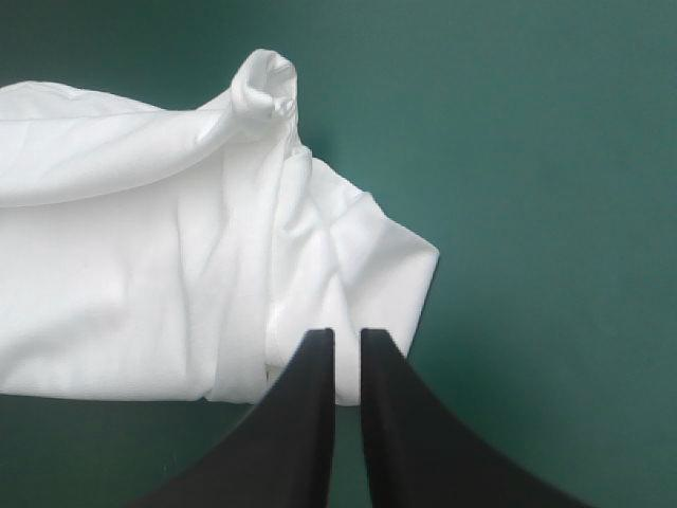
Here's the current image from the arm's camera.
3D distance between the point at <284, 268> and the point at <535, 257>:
0.115m
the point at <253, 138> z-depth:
0.271m
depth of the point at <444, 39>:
0.272m
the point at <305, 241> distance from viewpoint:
0.246m
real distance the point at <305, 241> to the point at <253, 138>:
0.065m
